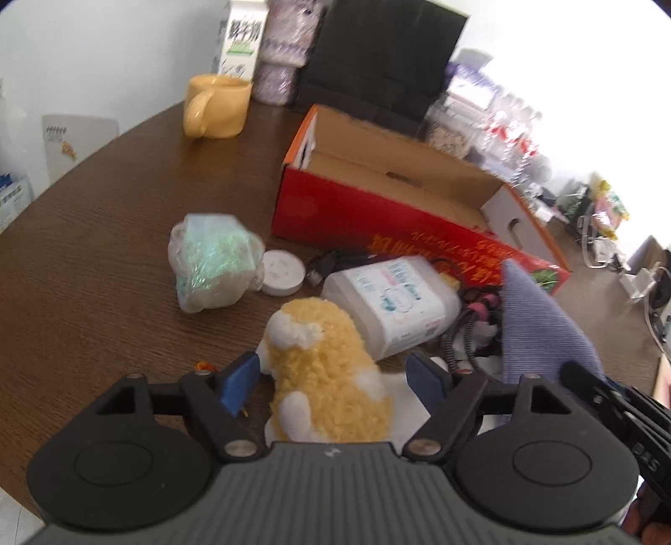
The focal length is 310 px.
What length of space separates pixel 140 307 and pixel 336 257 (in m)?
0.161

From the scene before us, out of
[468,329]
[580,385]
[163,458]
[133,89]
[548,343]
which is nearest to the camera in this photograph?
[163,458]

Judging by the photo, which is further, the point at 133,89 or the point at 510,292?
the point at 133,89

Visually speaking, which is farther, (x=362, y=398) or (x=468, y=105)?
(x=468, y=105)

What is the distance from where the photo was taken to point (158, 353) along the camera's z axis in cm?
17.0

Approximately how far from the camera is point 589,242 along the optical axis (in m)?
0.663

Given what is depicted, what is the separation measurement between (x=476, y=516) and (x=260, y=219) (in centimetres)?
28.8

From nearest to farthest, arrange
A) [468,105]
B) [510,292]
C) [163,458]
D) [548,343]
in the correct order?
[163,458] → [548,343] → [510,292] → [468,105]

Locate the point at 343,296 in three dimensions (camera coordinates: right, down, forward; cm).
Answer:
(0.6, 1.0, 19.4)

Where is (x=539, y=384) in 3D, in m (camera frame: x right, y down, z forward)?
(0.067, 0.034, 0.082)

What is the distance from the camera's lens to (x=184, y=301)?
17.9 centimetres

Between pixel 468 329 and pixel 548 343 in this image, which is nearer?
pixel 548 343

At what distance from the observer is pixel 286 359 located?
0.443ft

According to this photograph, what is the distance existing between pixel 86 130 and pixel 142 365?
1.019m

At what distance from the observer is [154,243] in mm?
229

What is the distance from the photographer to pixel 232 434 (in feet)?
0.209

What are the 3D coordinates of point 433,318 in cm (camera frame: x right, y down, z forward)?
(6.7, 2.6, 20.3)

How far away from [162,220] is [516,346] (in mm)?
308

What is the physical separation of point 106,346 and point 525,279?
298mm

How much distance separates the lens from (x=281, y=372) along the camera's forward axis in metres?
0.133

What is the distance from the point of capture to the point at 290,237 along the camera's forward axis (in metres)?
0.276

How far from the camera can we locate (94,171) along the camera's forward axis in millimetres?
269

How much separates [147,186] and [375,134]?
309 mm
